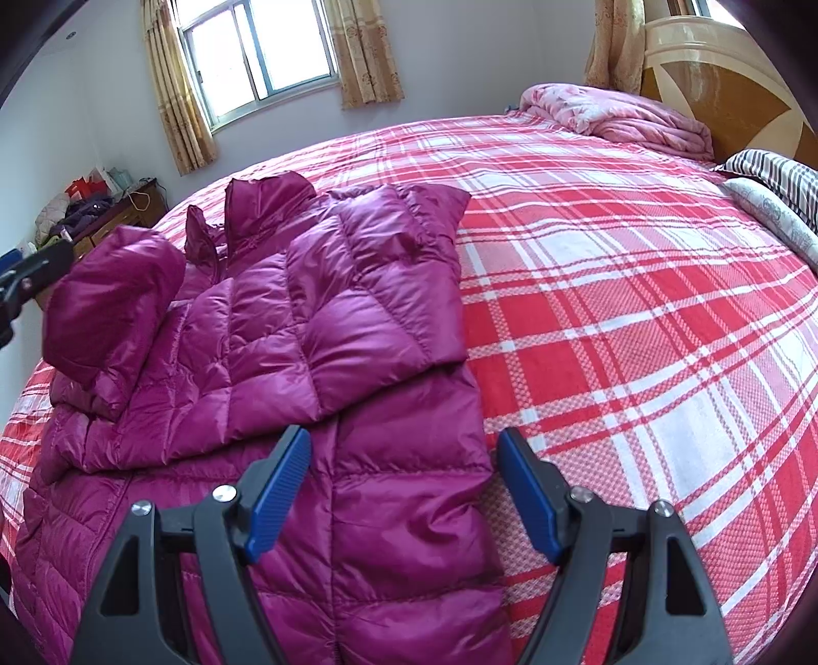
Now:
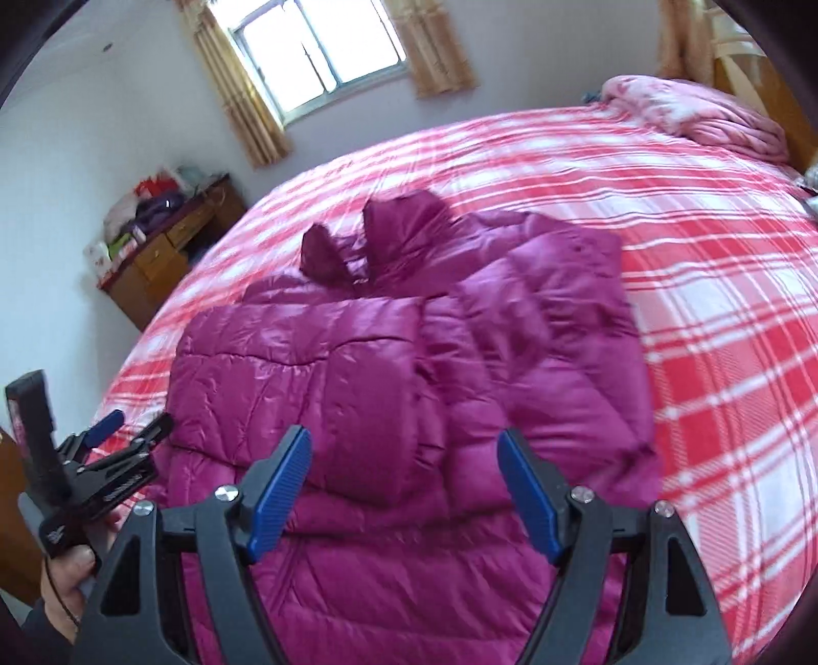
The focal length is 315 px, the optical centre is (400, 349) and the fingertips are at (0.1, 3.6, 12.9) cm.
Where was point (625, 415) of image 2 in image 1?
[411, 330]
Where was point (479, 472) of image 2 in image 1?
[256, 397]
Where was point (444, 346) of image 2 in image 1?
[258, 290]
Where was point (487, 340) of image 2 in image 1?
[296, 281]
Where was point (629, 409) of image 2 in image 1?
[418, 324]
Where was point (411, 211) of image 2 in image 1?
[272, 189]
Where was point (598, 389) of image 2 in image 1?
[385, 308]
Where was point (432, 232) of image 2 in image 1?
[291, 208]
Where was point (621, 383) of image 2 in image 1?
[413, 301]
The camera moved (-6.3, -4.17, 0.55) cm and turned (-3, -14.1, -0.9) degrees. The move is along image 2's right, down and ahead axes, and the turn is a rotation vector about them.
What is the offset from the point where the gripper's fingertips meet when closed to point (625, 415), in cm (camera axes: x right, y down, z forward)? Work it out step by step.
Match in image 1: (411, 330)
Lens distortion: too large to triangulate
Depth by eye ≈ 11.1 cm
Right of the camera ≈ 10.0 cm
Down from the camera ≈ 2.9 cm
Offset = (right, down, depth) − fingertips = (10.0, 2.9, 11.1) − (0.1, 3.6, 12.9) = (9.9, -0.7, -1.8) cm
Between the fingers? no
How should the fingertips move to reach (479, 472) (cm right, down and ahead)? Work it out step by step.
Match in image 1: (256, 397)
Lens distortion: too large to triangulate
Depth by eye ≈ 12.6 cm
Right of the camera ≈ 3.5 cm
Down from the camera ≈ 5.4 cm
Offset = (right, down, depth) − fingertips = (3.5, 5.4, 12.6) − (0.1, 3.6, 12.9) = (3.4, 1.8, -0.3) cm
Between the fingers? maybe
